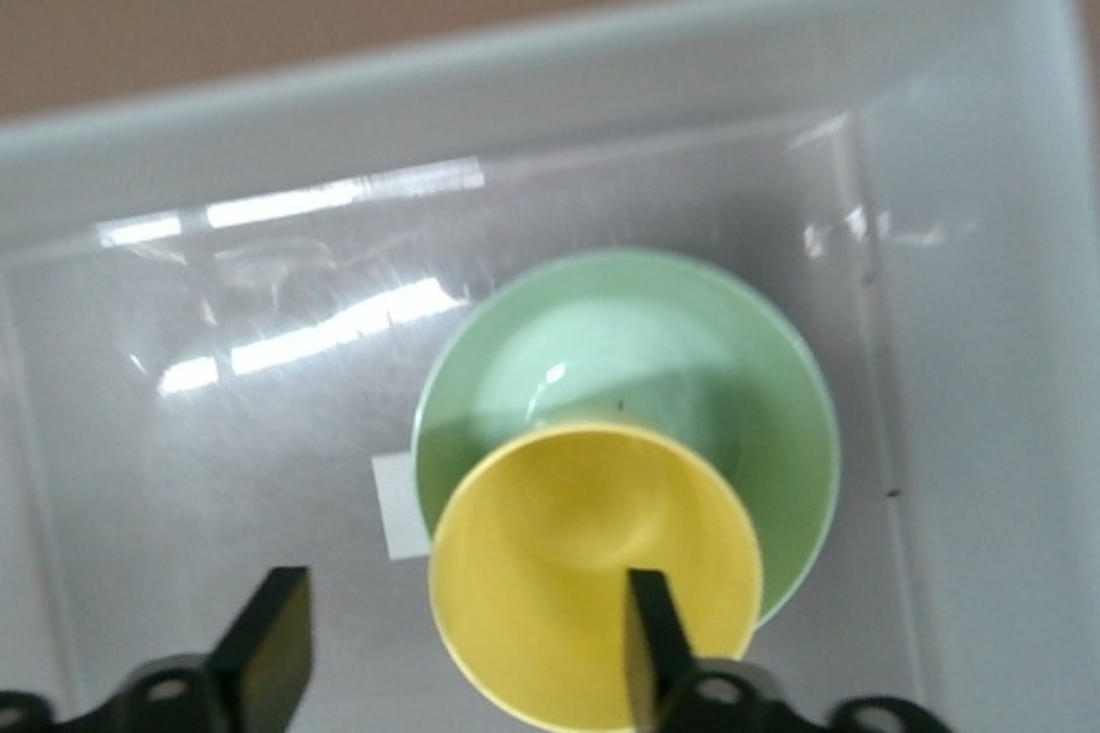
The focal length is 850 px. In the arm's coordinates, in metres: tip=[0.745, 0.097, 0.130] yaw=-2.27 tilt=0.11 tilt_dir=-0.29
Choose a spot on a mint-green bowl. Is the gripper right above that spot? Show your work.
Mint-green bowl: at (650, 340)
Going straight down, the gripper lands at: (501, 522)
Gap right in the picture: about 0.051 m
Gap up in the picture: about 0.056 m
Picture right, in the arm's axes = (cos(yaw), sin(yaw)) = (cos(-2.27), sin(-2.27)) = (-0.644, -0.765)
Picture up, in the arm's axes = (-sin(yaw), cos(yaw)) = (0.765, -0.644)
Move = gap right * picture right + gap up * picture up = 0.051 * (-0.644, -0.765) + 0.056 * (0.765, -0.644) = (0.010, -0.075) m
New position = tip + move = (0.745, 0.097) + (0.010, -0.075) = (0.755, 0.022) m
Distance to move = sqrt(0.010^2 + (-0.075)^2) = 0.076 m
Lined up (within 0.02 m)? 0.076 >= 0.02, so no
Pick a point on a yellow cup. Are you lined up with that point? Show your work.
Yellow cup: at (567, 508)
Going straight down, the gripper lands at: (501, 522)
Gap right in the picture: about 0.021 m
Gap up in the picture: about 0.000 m
Picture right, in the arm's axes = (cos(yaw), sin(yaw)) = (cos(-2.27), sin(-2.27)) = (-0.644, -0.765)
Picture up, in the arm's axes = (-sin(yaw), cos(yaw)) = (0.765, -0.644)
Move = gap right * picture right + gap up * picture up = 0.021 * (-0.644, -0.765) + 0.000 * (0.765, -0.644) = (-0.014, -0.016) m
New position = tip + move = (0.745, 0.097) + (-0.014, -0.016) = (0.731, 0.081) m
Distance to move = sqrt((-0.014)^2 + (-0.016)^2) = 0.021 m
Lined up (within 0.02 m)? 0.021 >= 0.02, so no
